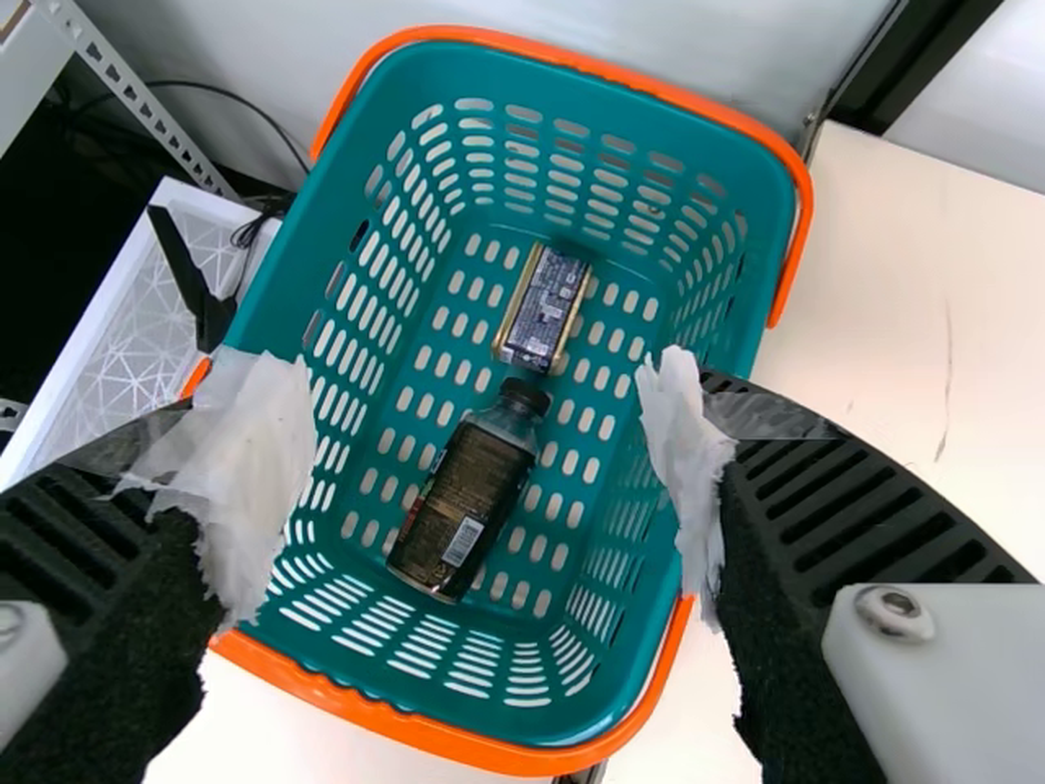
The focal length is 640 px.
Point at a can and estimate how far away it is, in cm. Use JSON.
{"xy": [542, 306], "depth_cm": 49.2}
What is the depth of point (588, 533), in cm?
50.8
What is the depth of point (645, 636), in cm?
31.3
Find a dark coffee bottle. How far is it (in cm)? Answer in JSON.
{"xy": [467, 508], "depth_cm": 44.1}
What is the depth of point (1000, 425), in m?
0.387
